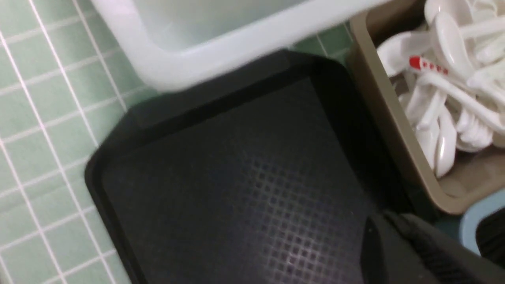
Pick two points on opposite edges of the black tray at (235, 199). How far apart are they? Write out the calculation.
True size ≈ 30.8 cm
Edges: (115, 244), (382, 143)
Size in pixels = √((382 - 115)² + (244 - 143)²) = 285 px
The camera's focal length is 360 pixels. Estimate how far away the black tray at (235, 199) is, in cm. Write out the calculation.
Distance from the camera = focal length · true size / size in pixels = 360 · 30.8 / 285 = 38.9 cm
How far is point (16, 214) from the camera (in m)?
0.339
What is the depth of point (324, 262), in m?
0.394
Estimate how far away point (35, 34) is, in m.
0.365
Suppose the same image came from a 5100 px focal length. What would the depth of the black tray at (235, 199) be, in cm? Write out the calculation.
Distance from the camera = focal length · true size / size in pixels = 5100 · 30.8 / 285 = 551.2 cm
